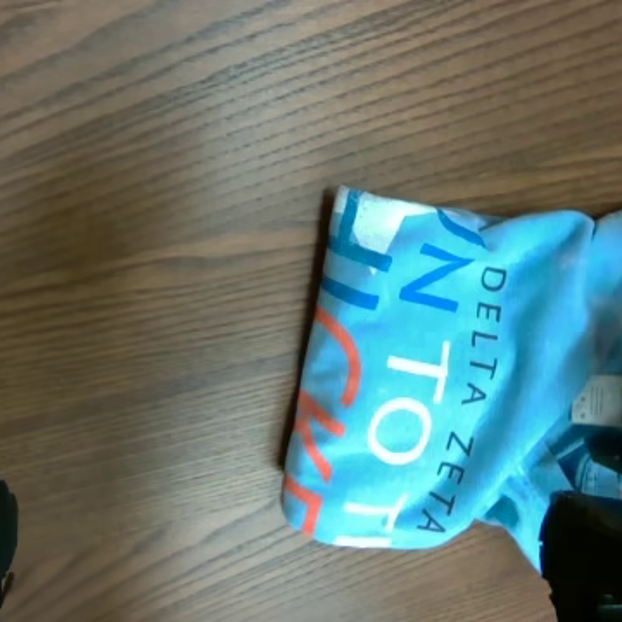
Prompt: how far left-right is the white label relative to the hand
In cm, please. Tell me briefly.
Response: 18.5cm right, more or less.

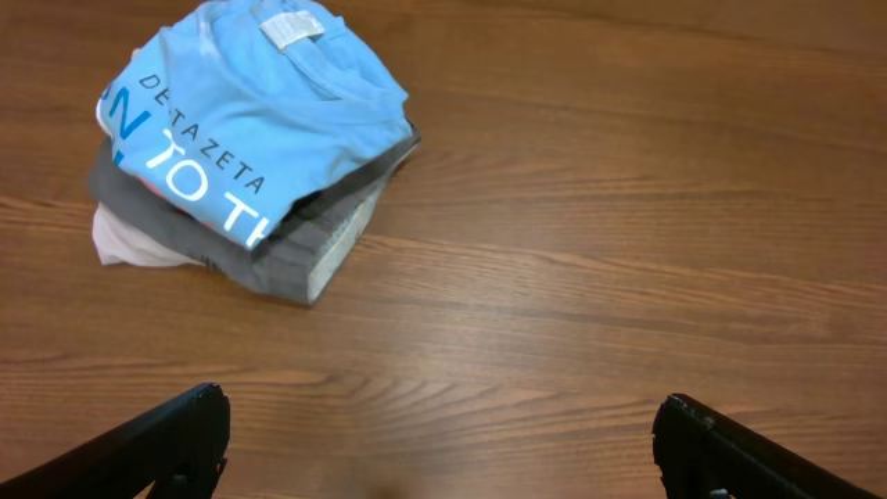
Prompt: how far left-right is the blue cloth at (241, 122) relative to the hand
In cm, please. Tell me briefly.
Response: 16.4cm left, more or less.

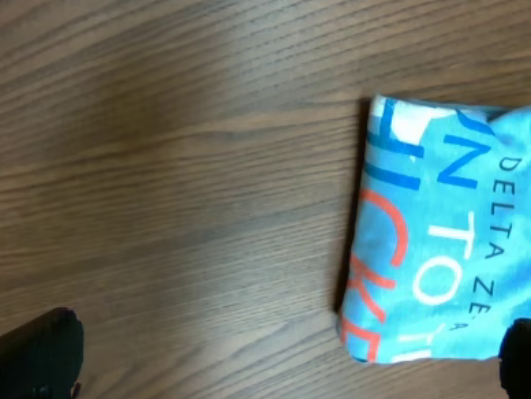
Prompt: how far left-right is the blue cloth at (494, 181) relative to the hand
In cm, please. Tell me briefly.
Response: 13.0cm right, more or less.

